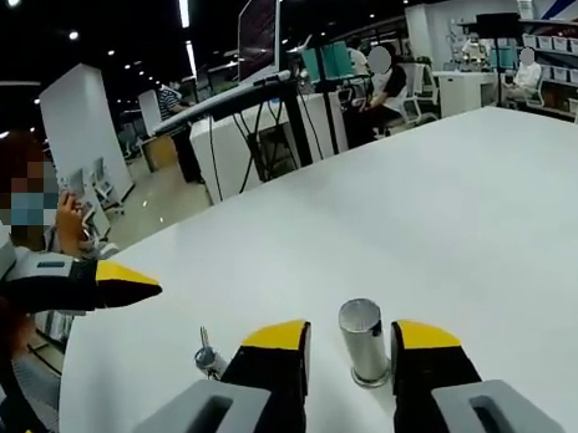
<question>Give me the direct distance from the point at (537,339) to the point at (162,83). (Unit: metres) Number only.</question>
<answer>6.204</answer>
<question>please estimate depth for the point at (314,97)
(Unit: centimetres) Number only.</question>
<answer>176.0</answer>
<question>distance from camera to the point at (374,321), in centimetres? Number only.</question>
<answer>10.3</answer>
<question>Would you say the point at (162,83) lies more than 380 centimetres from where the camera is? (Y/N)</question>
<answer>Y</answer>
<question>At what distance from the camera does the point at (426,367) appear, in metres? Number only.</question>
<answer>0.063</answer>
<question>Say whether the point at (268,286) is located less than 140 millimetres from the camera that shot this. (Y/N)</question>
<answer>N</answer>
